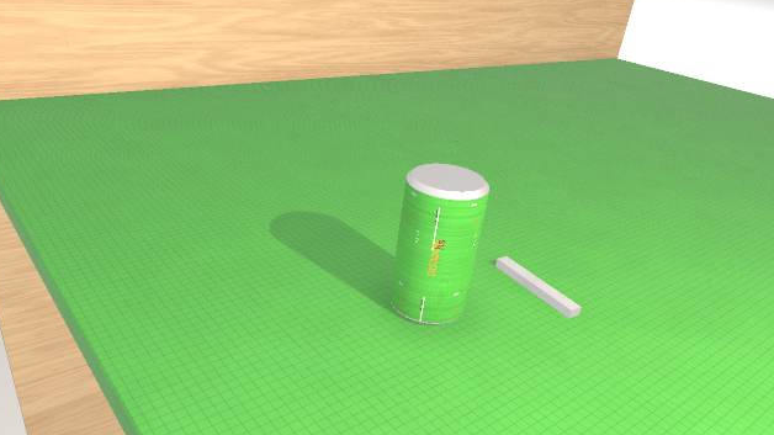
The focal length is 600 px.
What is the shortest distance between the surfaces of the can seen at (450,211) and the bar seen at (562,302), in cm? 7.6 centimetres.
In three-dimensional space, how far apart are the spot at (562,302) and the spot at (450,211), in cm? 16.4 centimetres.
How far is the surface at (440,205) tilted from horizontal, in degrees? 90°.
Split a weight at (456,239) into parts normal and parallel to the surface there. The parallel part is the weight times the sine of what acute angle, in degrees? 90°.
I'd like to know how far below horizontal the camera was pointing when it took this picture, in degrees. 25°.
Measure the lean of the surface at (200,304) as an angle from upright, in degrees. 90°.
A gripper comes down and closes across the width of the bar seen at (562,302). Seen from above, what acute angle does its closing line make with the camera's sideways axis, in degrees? 36°.
